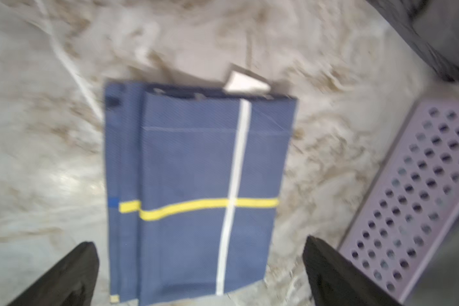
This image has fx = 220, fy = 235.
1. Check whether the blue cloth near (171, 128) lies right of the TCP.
no
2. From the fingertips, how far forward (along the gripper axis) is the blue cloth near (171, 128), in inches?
about 4.0in
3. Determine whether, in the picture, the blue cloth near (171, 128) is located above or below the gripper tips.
above
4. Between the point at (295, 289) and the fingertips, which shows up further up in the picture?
the fingertips
